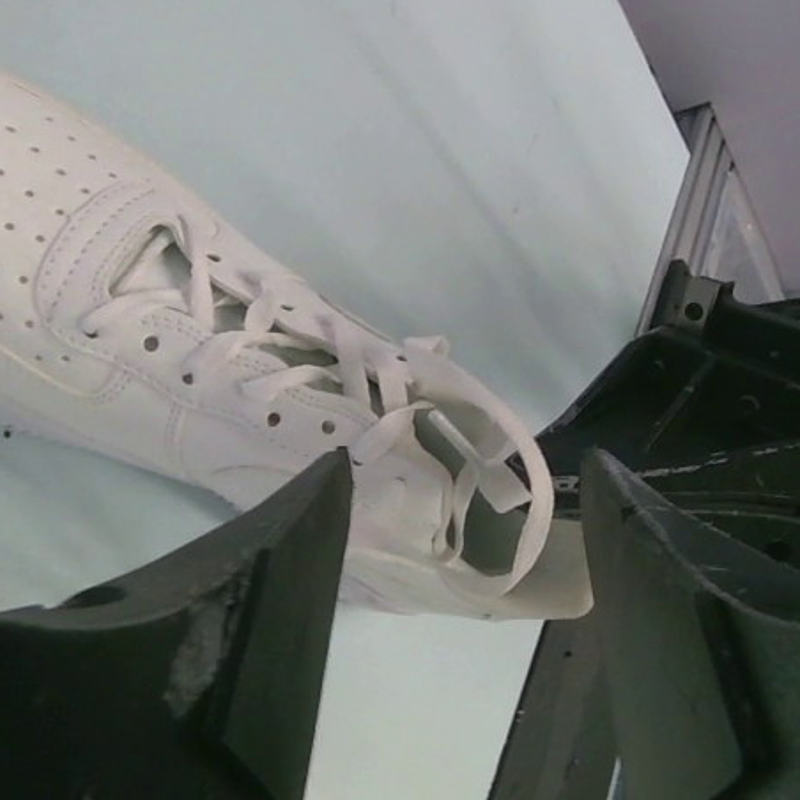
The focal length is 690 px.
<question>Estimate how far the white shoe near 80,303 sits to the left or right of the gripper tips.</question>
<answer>Approximately 3.9 in left.</answer>
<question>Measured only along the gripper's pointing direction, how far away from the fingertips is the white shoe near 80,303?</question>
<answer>Still 1.9 in.</answer>
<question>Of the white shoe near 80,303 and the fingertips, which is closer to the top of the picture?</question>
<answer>The white shoe near 80,303 is closer to the top edge than the fingertips.</answer>
